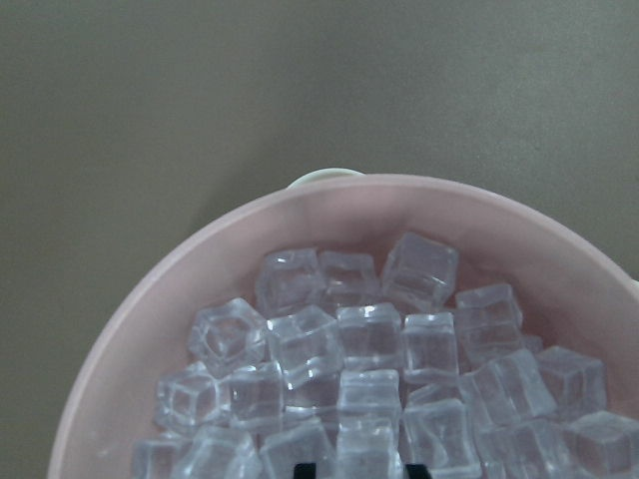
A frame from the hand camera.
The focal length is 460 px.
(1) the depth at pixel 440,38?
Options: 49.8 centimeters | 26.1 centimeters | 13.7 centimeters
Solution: 26.1 centimeters
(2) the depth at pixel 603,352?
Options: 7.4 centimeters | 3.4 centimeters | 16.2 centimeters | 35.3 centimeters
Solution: 16.2 centimeters
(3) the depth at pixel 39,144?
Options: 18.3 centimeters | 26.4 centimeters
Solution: 26.4 centimeters
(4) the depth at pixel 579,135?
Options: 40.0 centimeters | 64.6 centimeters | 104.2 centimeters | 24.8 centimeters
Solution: 24.8 centimeters
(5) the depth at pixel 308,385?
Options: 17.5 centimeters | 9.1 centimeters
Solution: 17.5 centimeters
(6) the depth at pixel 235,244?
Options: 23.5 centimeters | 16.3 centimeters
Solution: 16.3 centimeters
